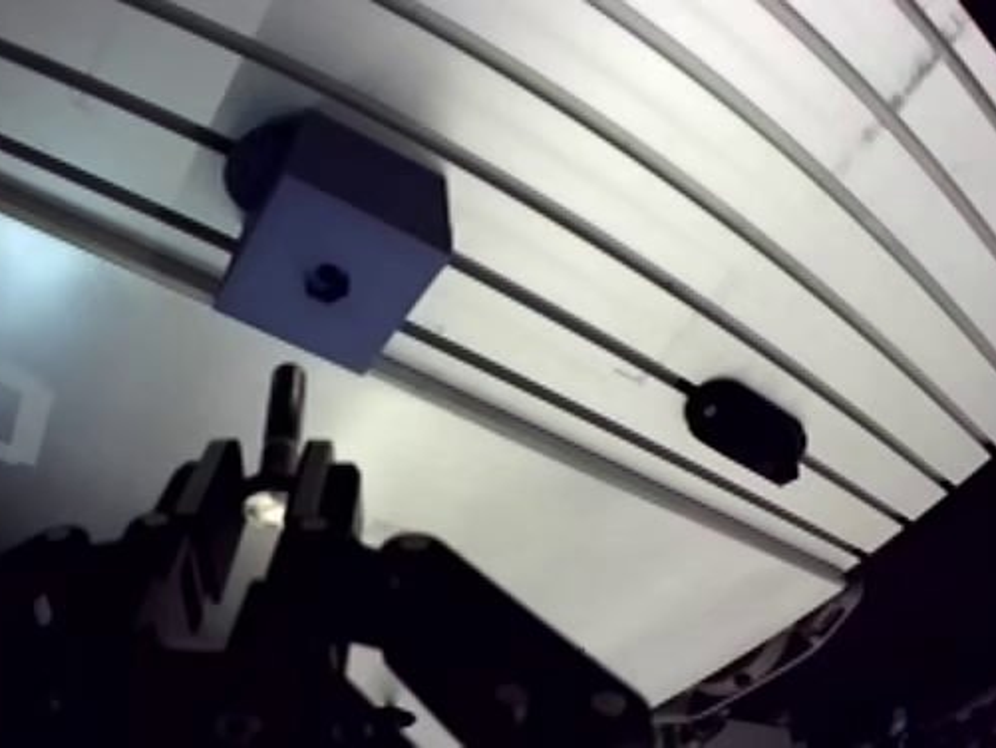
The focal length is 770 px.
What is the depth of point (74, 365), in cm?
41.8
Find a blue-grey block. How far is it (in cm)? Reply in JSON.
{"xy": [348, 219], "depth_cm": 29.2}
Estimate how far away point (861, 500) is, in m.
0.518
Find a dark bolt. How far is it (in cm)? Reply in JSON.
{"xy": [325, 281], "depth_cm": 31.9}
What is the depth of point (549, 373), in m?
0.434
